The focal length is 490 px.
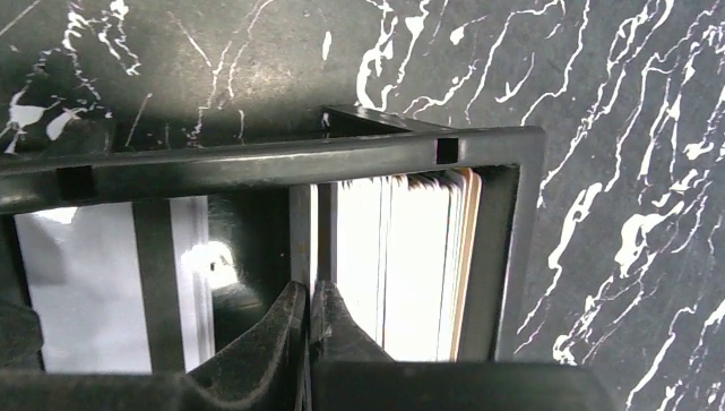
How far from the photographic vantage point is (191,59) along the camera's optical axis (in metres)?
0.175

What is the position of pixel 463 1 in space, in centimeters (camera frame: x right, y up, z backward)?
(4.2, 8.5, -21.3)

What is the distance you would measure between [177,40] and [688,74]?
0.874ft

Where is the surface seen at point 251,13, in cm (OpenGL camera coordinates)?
(-4.0, 7.0, -17.9)

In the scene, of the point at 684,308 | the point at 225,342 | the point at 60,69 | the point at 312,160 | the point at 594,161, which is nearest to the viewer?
the point at 312,160

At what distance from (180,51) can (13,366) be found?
0.114m

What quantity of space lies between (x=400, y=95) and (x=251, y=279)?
0.100 metres

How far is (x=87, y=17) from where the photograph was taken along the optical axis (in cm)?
15.8

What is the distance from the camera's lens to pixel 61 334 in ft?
0.568

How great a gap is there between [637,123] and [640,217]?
0.191ft

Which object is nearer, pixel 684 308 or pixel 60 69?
pixel 60 69

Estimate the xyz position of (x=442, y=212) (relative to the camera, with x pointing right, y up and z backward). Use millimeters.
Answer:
(26, -2, -160)

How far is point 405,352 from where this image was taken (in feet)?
0.580

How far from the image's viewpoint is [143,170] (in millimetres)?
104

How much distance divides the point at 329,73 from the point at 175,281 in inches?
4.01

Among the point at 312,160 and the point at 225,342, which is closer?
the point at 312,160

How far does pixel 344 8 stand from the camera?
0.193 meters

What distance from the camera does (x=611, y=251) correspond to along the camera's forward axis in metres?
0.295

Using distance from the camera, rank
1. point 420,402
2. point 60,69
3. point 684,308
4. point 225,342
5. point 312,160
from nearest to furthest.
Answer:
point 420,402
point 312,160
point 60,69
point 225,342
point 684,308

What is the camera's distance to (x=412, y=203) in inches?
6.16

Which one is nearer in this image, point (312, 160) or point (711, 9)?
point (312, 160)

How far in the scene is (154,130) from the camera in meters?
0.175

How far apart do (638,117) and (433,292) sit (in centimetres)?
17.9
